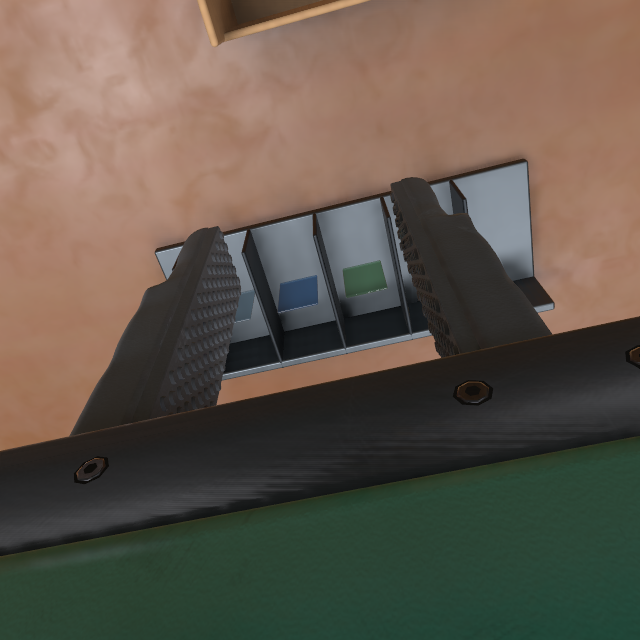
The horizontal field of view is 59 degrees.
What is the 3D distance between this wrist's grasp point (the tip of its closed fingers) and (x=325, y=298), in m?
0.26

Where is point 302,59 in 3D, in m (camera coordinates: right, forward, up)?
(-0.011, 0.363, 0.169)

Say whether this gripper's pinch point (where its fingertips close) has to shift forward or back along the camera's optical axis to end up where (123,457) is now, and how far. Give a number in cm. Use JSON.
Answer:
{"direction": "back", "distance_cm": 10.9}

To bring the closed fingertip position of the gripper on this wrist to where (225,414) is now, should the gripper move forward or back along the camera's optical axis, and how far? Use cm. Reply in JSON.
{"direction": "back", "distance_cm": 10.7}

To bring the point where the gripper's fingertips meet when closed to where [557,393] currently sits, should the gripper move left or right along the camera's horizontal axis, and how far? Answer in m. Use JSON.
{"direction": "right", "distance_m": 0.030}

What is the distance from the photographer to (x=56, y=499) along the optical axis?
2.79 inches

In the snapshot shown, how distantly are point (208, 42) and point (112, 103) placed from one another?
0.253 feet

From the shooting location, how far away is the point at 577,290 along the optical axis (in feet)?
1.49

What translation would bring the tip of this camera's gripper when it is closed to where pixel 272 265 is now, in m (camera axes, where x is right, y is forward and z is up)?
(-0.034, 0.246, 0.015)

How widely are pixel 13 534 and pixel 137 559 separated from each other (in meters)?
0.02

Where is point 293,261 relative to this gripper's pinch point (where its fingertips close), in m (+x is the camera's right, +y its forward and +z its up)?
(-0.018, 0.245, 0.018)

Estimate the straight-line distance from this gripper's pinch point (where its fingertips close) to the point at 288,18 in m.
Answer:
0.16

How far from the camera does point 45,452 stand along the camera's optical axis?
8.0 cm

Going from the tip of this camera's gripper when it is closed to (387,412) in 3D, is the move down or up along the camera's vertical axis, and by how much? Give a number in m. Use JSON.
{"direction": "down", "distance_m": 0.038}

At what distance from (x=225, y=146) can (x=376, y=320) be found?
17.1cm

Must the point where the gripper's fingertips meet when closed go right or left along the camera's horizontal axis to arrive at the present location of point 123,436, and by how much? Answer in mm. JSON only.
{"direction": "left", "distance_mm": 25}

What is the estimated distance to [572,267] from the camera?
17.50 inches

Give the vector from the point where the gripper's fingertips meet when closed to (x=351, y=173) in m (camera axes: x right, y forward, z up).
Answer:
(0.025, 0.219, 0.078)

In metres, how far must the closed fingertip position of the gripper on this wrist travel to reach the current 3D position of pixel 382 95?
0.23

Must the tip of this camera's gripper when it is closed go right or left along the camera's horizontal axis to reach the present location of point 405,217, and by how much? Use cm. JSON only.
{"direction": "right", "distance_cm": 2.5}
